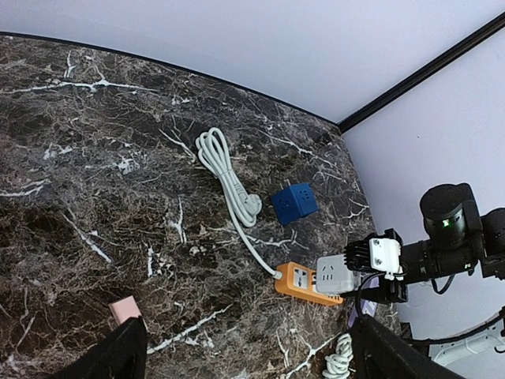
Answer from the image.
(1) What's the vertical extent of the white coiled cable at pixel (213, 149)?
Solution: 39 mm
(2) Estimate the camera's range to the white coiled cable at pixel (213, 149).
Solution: 439 mm
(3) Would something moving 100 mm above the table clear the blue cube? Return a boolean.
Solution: true
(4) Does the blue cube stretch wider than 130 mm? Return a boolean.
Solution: false
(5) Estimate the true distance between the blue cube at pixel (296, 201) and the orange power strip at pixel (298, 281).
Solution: 140 mm
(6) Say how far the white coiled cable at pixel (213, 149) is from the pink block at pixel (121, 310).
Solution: 283 mm
